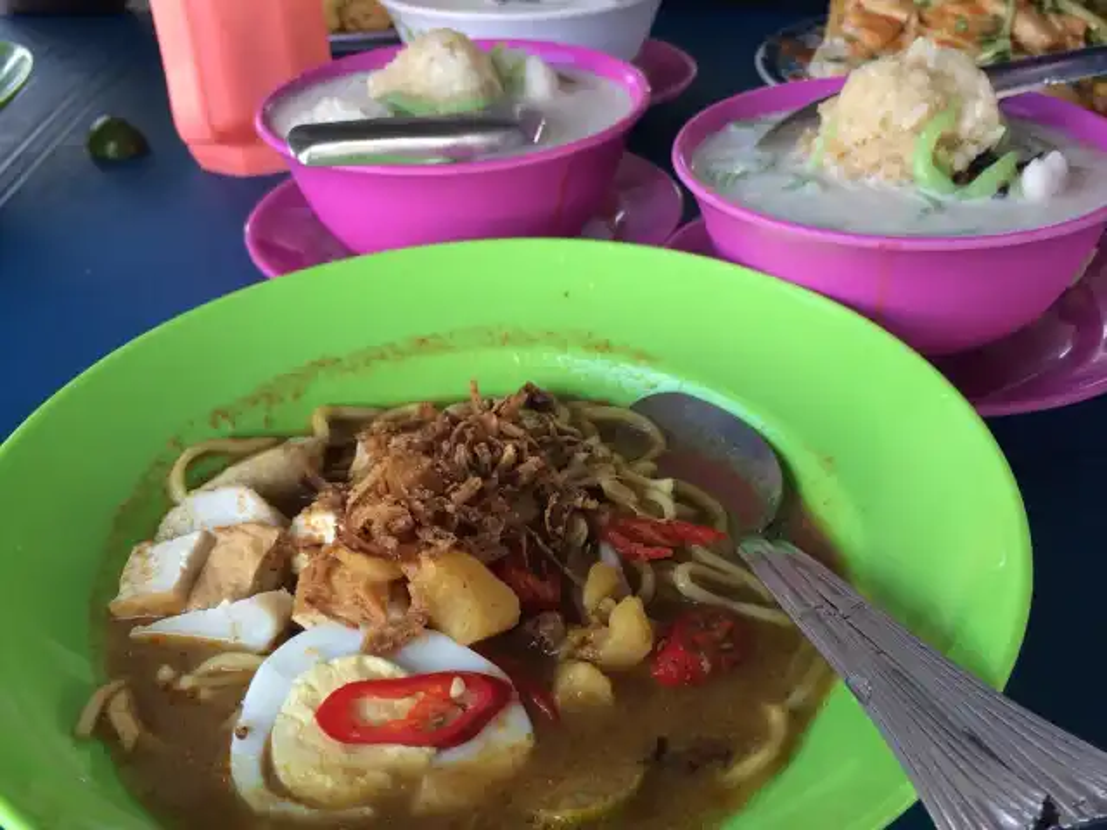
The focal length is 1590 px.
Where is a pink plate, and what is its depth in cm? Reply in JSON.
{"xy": [315, 244], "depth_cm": 51.7}
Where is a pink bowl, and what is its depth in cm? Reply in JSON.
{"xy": [467, 185], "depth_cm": 46.0}
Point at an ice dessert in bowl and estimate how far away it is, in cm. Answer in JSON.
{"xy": [479, 182], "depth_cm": 45.9}
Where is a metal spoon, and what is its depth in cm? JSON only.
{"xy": [415, 139], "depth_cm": 46.0}
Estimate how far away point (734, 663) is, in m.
0.381
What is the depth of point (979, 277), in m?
0.412
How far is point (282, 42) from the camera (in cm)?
56.0
